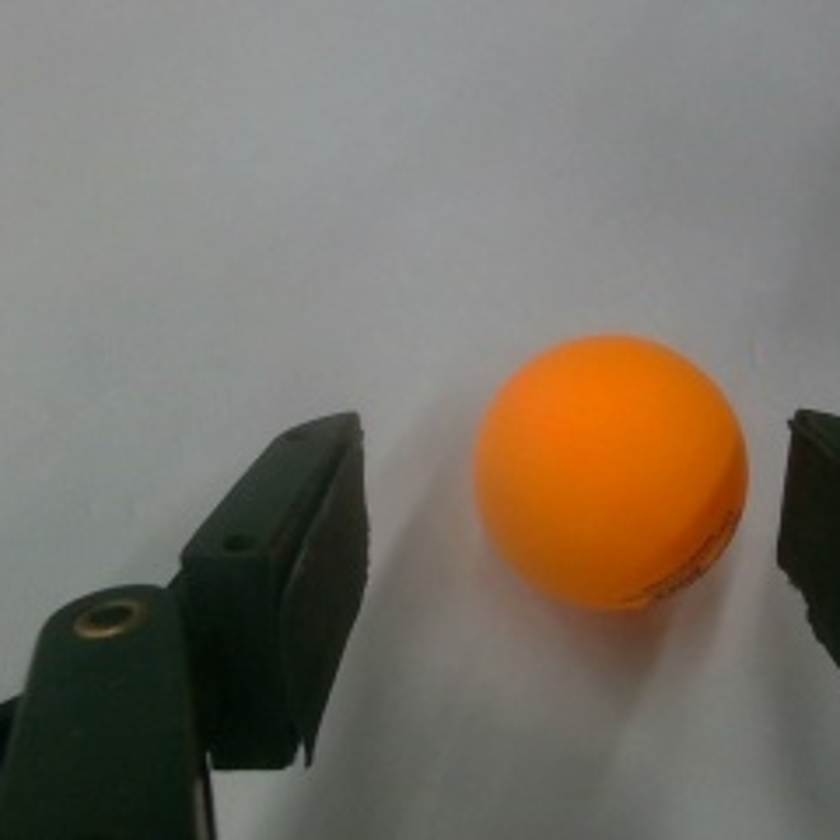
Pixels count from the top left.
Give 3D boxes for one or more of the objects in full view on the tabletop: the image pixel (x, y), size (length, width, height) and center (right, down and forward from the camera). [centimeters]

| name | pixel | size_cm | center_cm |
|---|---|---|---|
| orange ping pong ball | [610, 470] | [3.4, 3.2, 4.0] | [2.5, 1.3, 11.0] |

